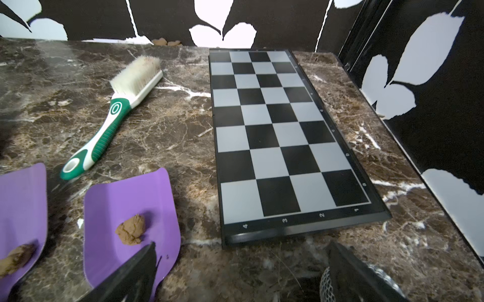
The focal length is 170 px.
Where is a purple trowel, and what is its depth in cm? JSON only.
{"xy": [112, 204], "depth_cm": 14.6}
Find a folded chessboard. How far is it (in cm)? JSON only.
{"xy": [282, 136], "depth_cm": 18.8}
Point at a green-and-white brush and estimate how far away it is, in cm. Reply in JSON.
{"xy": [115, 112], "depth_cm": 20.9}
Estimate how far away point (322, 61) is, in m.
0.358
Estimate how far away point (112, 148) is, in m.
0.197
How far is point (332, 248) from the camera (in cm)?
8.9
